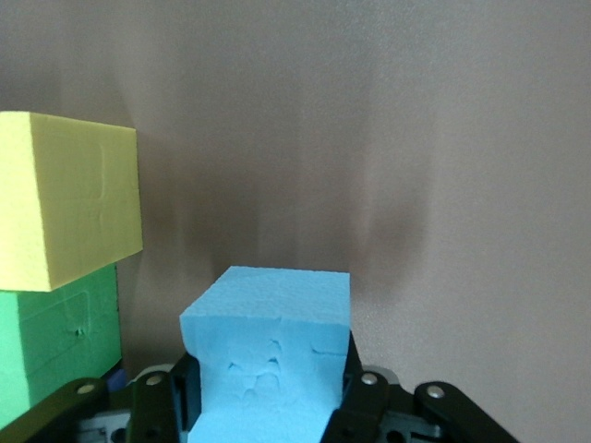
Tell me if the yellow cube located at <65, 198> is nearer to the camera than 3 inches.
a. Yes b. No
b. No
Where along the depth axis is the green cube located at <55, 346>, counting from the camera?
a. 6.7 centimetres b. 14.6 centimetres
b. 14.6 centimetres
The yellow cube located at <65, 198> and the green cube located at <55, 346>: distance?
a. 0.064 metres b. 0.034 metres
a. 0.064 metres
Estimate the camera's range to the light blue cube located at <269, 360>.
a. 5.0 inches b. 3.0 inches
a. 5.0 inches
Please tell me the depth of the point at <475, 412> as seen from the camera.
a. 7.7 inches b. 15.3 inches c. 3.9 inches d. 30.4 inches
c. 3.9 inches
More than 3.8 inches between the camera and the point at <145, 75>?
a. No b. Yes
b. Yes
